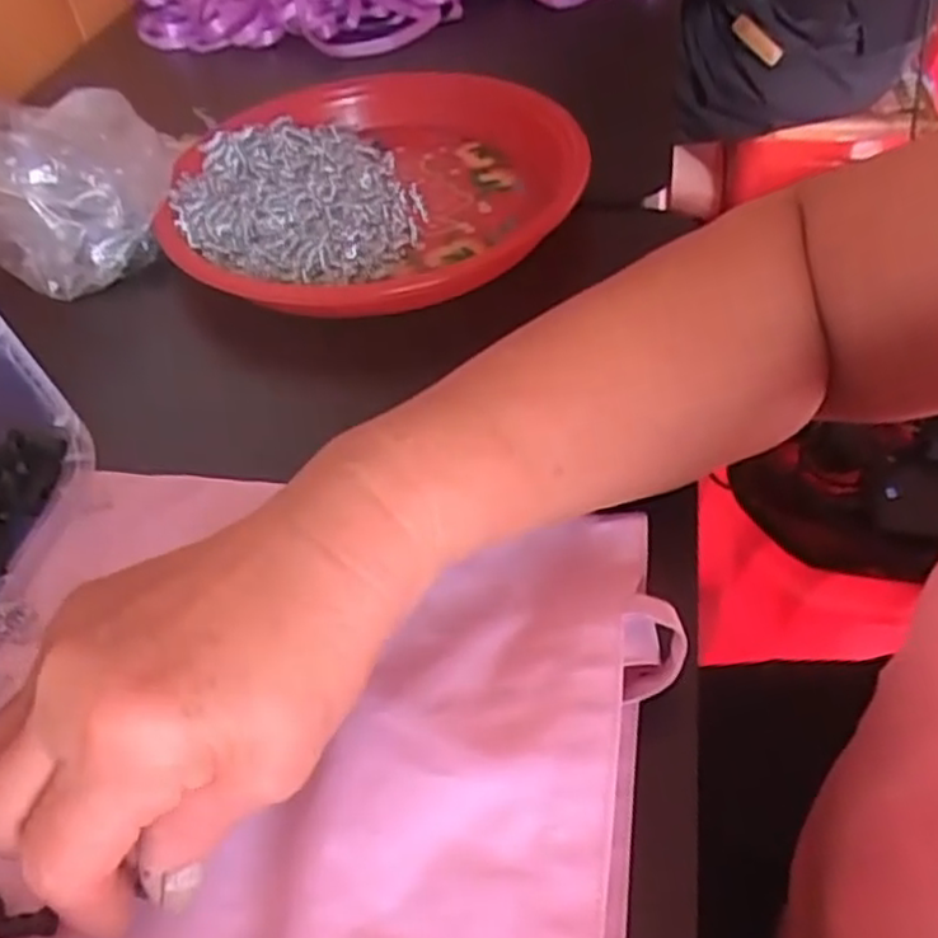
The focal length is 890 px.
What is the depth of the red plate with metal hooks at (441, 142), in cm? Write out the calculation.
Opposite edges: (154, 228), (592, 164)
Real span ≈ 24.9 cm
Span in pixels = √((592 - 154)² + (228 - 164)²) = 443 px
Depth = focal length × real span / span in pixels = 890 × 24.9 / 443 = 50.0 cm
